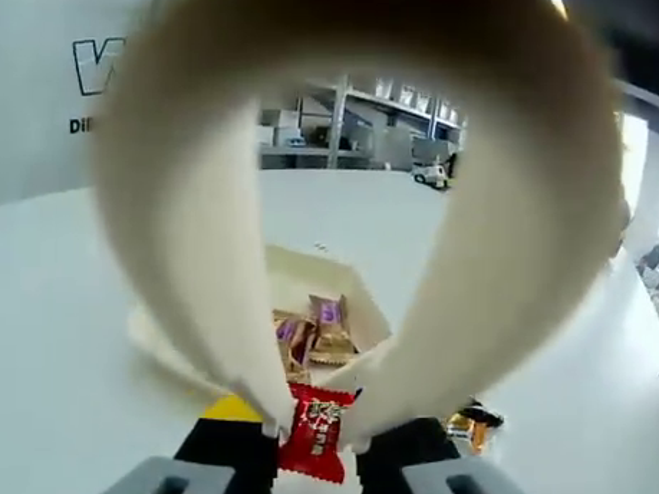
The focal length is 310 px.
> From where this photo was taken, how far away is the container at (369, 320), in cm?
23.3 centimeters
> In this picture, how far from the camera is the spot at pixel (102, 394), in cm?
14.9 centimeters
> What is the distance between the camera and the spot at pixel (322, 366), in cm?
20.1 centimeters
